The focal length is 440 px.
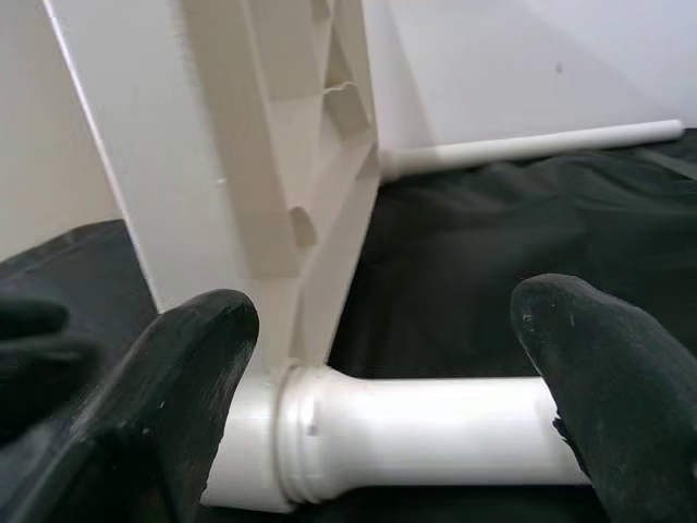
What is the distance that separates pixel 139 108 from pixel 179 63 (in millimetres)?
19

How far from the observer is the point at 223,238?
0.149 meters

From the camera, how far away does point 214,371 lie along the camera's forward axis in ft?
0.251

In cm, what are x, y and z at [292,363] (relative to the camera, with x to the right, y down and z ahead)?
(-2.1, 4.4, 17.6)

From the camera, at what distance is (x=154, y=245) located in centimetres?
15.2

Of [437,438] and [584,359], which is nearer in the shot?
[584,359]

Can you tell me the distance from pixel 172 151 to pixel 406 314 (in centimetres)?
16.8

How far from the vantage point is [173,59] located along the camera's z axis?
13.0 centimetres

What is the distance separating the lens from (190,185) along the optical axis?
0.471 feet

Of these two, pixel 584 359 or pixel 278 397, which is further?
pixel 278 397

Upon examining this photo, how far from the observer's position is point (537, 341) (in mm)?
91

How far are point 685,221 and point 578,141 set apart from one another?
29.7cm

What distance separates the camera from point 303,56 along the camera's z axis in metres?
0.248

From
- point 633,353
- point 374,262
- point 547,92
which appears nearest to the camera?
point 633,353

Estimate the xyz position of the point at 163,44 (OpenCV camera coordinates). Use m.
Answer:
(-0.053, -0.061, 0.128)

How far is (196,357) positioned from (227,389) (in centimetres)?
1.8

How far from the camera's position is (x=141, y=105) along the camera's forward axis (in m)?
0.135

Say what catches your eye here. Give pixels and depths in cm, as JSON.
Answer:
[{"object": "leg", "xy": [435, 430], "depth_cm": 15.7}]
